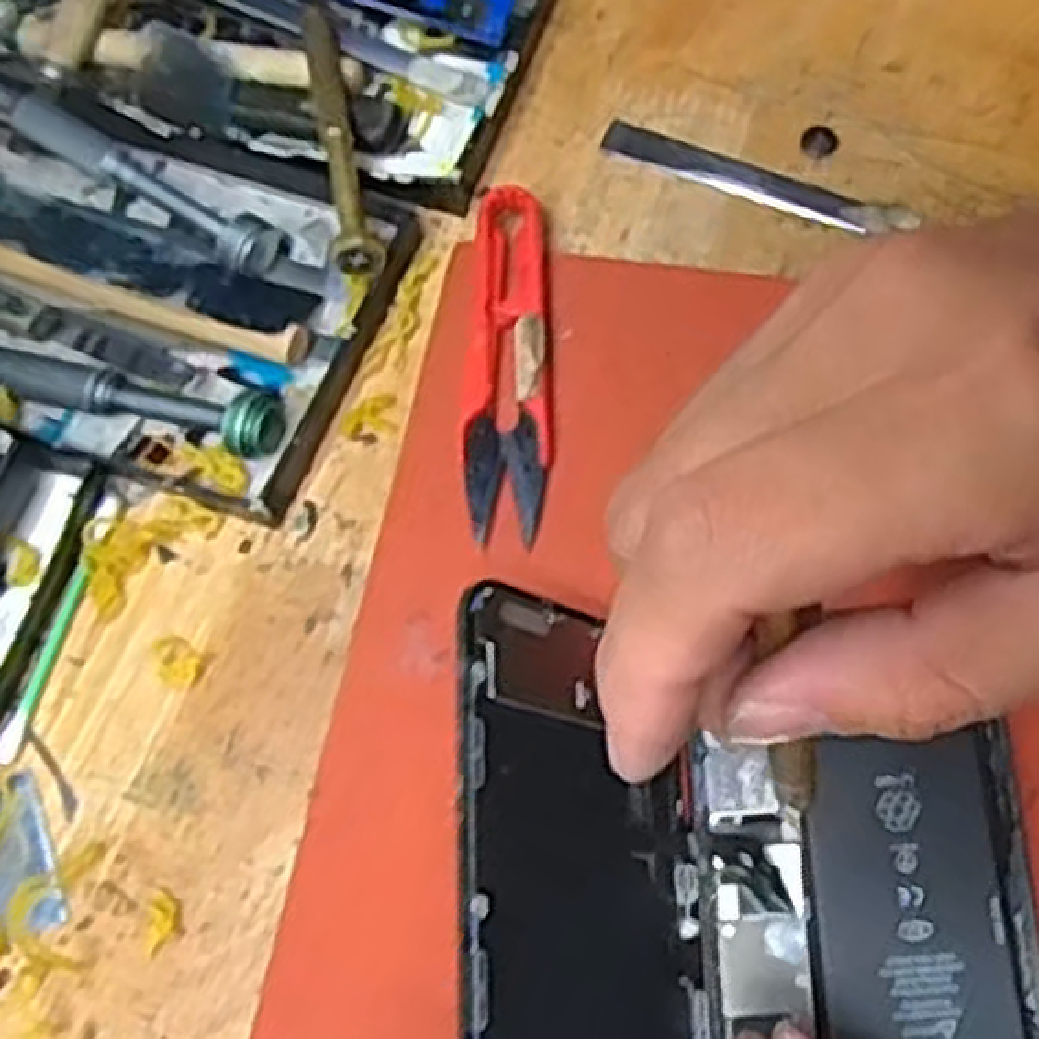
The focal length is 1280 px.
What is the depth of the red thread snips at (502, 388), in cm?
34.5
